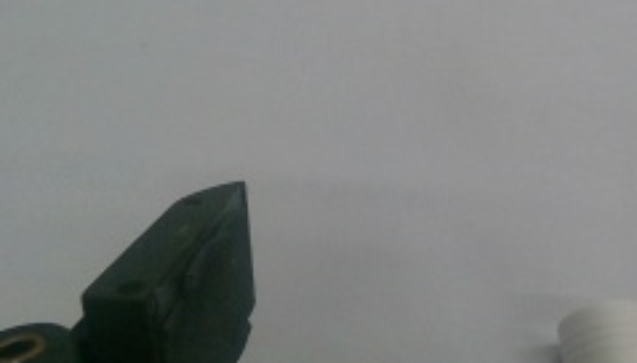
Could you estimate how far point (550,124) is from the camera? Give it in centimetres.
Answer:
22.2 centimetres.
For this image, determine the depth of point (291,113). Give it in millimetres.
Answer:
216 millimetres.
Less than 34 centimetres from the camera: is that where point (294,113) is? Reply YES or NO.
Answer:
YES.
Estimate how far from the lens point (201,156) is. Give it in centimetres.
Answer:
19.9 centimetres.
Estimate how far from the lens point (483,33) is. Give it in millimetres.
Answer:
259 millimetres.
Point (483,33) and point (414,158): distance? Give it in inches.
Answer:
3.6 inches.
